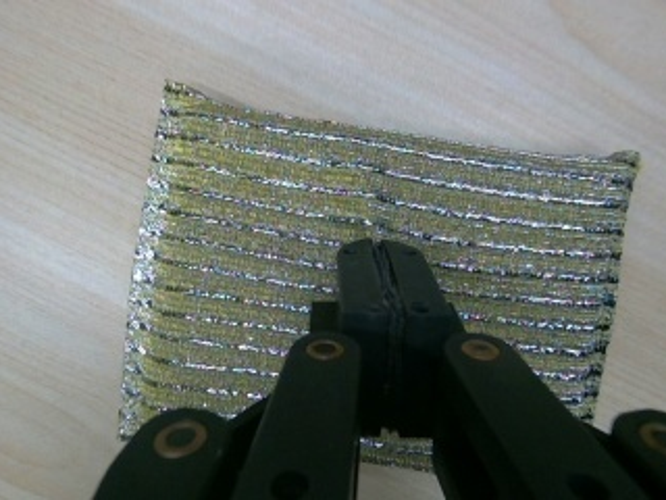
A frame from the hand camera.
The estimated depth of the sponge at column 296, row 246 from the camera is 12 cm.
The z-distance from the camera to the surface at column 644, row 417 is 6 cm.
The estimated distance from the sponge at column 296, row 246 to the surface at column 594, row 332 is 8 cm.
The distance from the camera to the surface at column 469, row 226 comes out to 12 cm.
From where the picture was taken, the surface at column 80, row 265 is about 14 cm away.
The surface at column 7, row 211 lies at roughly 14 cm from the camera.
